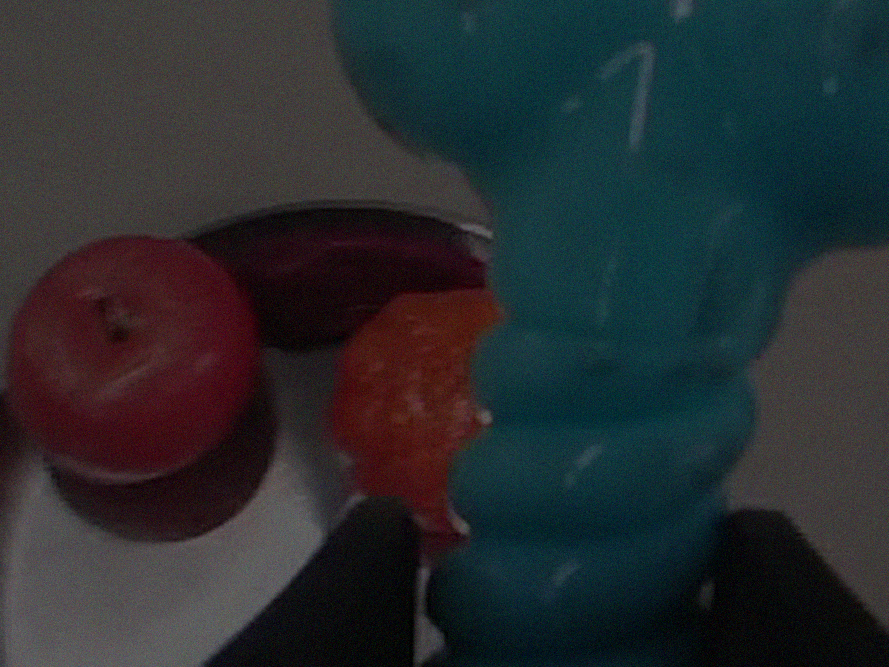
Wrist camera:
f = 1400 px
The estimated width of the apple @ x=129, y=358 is 8 cm.
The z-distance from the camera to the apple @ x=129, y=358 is 45 cm.
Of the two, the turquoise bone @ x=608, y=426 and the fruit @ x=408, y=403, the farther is the fruit.
